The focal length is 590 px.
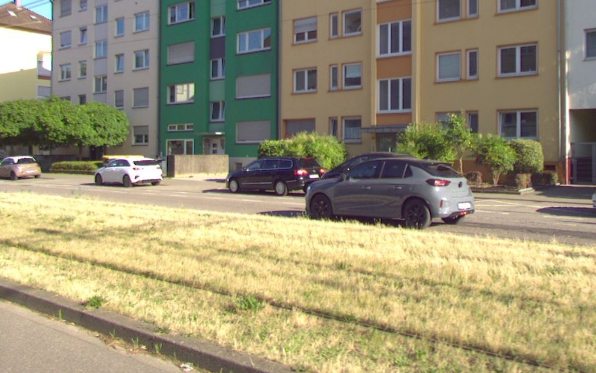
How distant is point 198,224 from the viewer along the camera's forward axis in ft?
35.3

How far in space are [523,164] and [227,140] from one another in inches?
791

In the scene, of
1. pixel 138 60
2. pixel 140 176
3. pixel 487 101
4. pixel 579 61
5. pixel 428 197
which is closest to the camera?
pixel 428 197

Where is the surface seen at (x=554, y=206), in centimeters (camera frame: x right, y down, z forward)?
(778, 57, 1770)

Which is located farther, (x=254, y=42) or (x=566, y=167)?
(x=254, y=42)

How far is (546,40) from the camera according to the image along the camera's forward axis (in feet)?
81.4

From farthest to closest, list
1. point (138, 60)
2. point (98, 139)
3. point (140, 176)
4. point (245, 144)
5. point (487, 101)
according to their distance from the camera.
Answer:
point (138, 60)
point (98, 139)
point (245, 144)
point (140, 176)
point (487, 101)

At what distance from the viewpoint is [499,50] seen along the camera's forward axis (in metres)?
26.3

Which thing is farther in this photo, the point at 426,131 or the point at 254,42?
the point at 254,42

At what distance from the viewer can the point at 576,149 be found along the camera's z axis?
24.7m

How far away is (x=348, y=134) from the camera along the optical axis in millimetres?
32279

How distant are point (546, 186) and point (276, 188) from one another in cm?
1066

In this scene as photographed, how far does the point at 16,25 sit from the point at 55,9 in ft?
51.1

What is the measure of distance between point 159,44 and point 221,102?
7380mm

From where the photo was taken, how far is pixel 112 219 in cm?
1122

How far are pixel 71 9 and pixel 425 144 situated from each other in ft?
124

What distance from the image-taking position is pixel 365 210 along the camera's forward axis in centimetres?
1277

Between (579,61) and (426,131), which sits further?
(426,131)

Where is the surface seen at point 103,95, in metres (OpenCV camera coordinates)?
(-15.71, -7.19, 48.09)

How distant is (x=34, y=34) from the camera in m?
67.3

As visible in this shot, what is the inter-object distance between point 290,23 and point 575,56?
16.5m

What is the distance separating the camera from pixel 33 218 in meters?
11.6

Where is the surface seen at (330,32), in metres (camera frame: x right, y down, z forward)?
(1.87, -8.45, 32.69)
